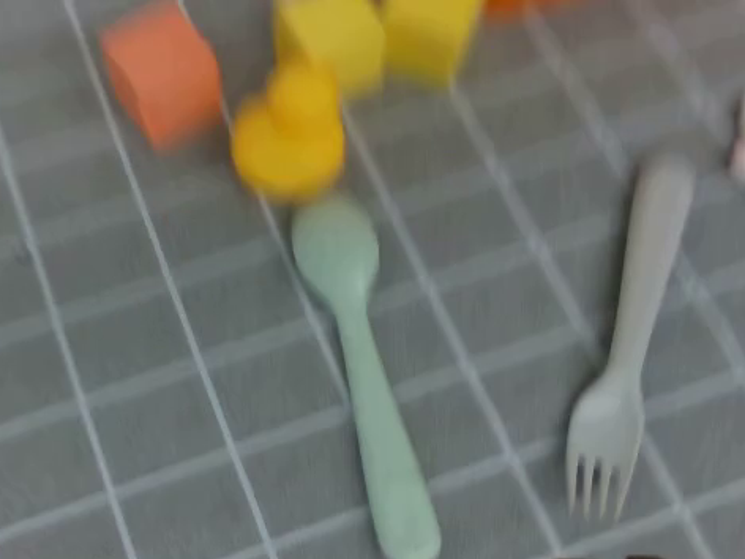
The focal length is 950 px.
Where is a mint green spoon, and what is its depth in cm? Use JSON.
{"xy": [365, 386], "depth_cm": 38.4}
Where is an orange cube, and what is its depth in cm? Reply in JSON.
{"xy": [160, 70], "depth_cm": 40.5}
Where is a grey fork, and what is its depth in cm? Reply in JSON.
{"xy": [624, 356], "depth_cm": 38.4}
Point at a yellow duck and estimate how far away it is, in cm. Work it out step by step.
Location: (288, 135)
Endpoints: (280, 69), (292, 201)
Size in the image = √((292 − 280)² + (201 − 69)²) = 133 px
Actual size ≈ 5.5 cm
Distance from the camera = focal length × actual size ÷ size in the image = 950 × 5.5 ÷ 133 = 39.3 cm
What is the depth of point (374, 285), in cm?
40.4
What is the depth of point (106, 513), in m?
0.374
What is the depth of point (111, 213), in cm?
42.3
